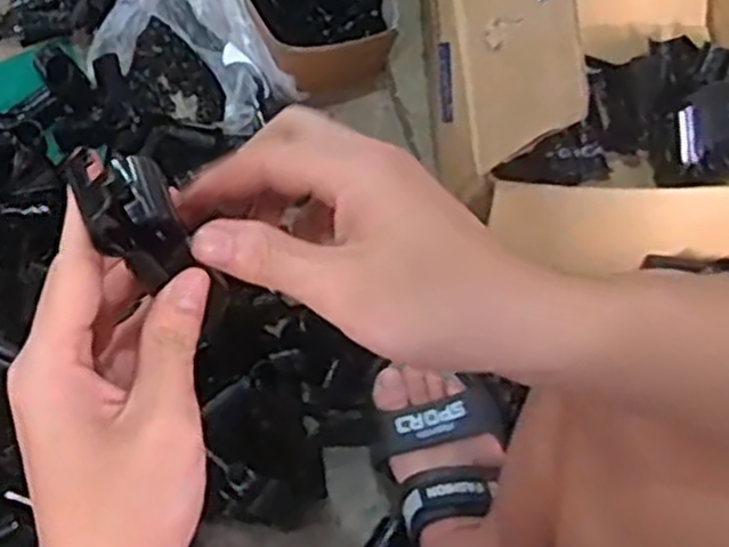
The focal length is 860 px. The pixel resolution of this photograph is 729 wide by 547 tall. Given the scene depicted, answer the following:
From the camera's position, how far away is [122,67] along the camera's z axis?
87.0 centimetres

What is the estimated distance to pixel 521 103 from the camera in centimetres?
73.7

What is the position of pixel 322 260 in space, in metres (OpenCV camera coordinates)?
(-0.017, -0.006, 0.328)

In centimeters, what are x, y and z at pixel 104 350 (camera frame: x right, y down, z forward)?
(-11.2, 3.2, 36.4)

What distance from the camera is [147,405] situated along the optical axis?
12.29 inches

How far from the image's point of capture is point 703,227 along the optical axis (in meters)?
0.835

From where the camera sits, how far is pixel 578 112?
673 mm

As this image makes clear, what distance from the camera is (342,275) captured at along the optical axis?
32.8cm

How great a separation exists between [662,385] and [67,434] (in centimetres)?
21.9

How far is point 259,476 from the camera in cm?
75.5

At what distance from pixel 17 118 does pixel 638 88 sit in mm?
605

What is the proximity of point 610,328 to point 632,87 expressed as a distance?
57.4 centimetres

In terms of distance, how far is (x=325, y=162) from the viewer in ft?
1.097

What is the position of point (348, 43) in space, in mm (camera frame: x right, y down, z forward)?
(-17, -230, 850)

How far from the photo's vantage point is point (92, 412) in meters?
0.304
